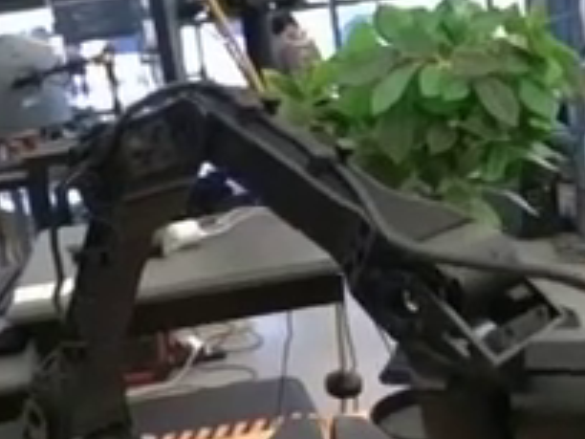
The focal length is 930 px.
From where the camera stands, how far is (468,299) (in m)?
0.464

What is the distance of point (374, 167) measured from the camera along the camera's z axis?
0.690 metres

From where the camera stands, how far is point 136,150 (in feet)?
1.944

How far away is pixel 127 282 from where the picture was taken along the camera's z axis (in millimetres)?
701

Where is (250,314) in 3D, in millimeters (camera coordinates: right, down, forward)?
(-53, 119, 1135)

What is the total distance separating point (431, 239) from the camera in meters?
0.491

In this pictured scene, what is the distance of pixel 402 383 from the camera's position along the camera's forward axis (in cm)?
48.9

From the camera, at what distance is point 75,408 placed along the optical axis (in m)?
0.771

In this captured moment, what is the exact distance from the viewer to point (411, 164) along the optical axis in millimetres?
676

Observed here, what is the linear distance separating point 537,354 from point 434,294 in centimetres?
5.7

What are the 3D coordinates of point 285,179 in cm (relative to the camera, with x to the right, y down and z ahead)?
(-0.5, -2.2, 52.8)

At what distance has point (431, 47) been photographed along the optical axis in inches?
25.70

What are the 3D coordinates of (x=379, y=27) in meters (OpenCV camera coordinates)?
(0.061, -0.137, 0.679)
